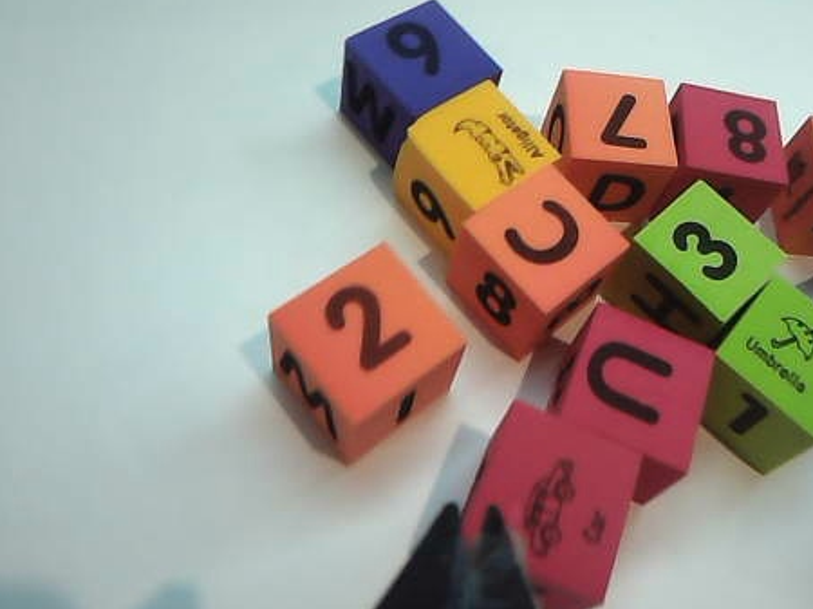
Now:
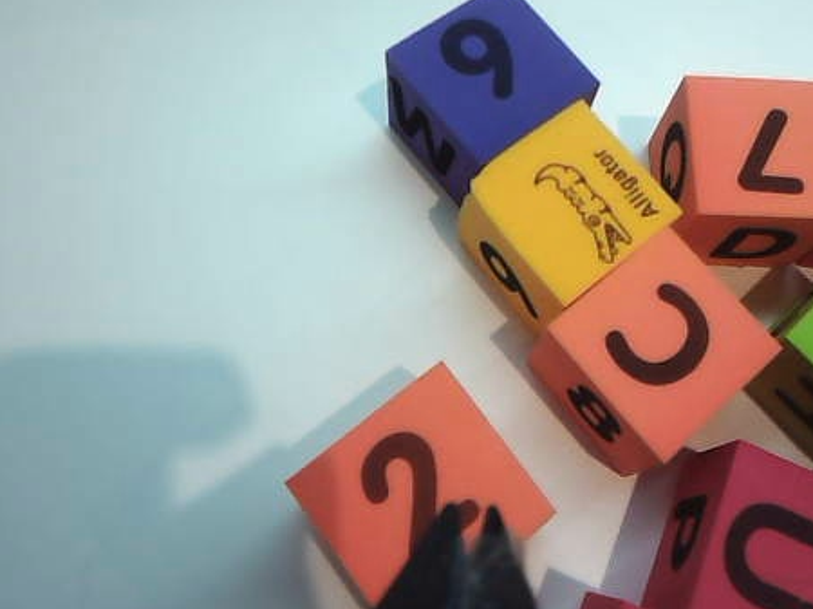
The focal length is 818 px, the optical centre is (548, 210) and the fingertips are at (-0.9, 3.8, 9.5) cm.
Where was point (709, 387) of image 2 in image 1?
[579, 268]
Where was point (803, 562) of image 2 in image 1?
[642, 379]
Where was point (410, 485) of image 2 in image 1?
[361, 320]
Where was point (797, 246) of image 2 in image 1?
[647, 197]
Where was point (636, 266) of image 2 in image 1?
[527, 188]
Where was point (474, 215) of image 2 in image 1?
[408, 155]
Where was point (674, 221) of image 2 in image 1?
[555, 161]
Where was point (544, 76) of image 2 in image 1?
[462, 63]
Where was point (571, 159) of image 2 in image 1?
[481, 117]
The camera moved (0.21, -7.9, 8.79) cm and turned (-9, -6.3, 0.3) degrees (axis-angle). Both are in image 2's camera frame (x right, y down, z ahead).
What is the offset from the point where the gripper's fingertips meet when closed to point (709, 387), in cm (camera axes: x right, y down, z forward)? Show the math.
Match in image 1: (579, 268)
Lens distortion: small
With the camera's turn undone = (579, 268) rotated by (9, 6.3, -0.3) degrees = (670, 139)
Parallax in y = 139 - 387 = -248 px
Pixels from centre = 139 - 210 = -71 px
Depth = (focal length * move down - pixels from centre * move ahead) / parallax = (818 * (-7.9) - (-71) * 8.79) / (-248) = (-6462.2 - (-624.09)) / (-248) = -5838.11 / (-248) = 23.5 cm
Right of the camera = (x - centre x) * depth / focal length = (709 - 548) * 23.5 / 818 = 4.6 cm
Down from the camera = (y - centre y) * depth / focal length = (387 - 210) * 23.5 / 818 = 5.1 cm
Offset = (right, down, depth) - fingertips = (4.6, 5.1, 23.5) - (-0.9, 3.8, 9.5) = (5.5, 1.3, 14.0) cm
If I closed now, would that point be between the fingertips? no
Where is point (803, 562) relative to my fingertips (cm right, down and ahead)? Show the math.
Match in image 1: (642, 379)
Lens distortion: small
With the camera's turn undone = (642, 379) rotated by (9, 6.3, -0.3) degrees = (733, 249)
Parallax in y = 249 - 562 = -313 px
Pixels from centre = 249 - 210 = 39 px
Depth = (focal length * move down - pixels from centre * move ahead) / parallax = (818 * (-7.9) - 39 * 8.79) / (-313) = (-6462.2 - 342.81) / (-313) = -6805.01 / (-313) = 21.7 cm
Right of the camera = (x - centre x) * depth / focal length = (803 - 548) * 21.7 / 818 = 6.8 cm
Down from the camera = (y - centre y) * depth / focal length = (562 - 210) * 21.7 / 818 = 9.3 cm
Offset = (right, down, depth) - fingertips = (6.8, 9.3, 21.7) - (-0.9, 3.8, 9.5) = (7.7, 5.5, 12.2) cm
If I closed now, would that point be between the fingertips? no
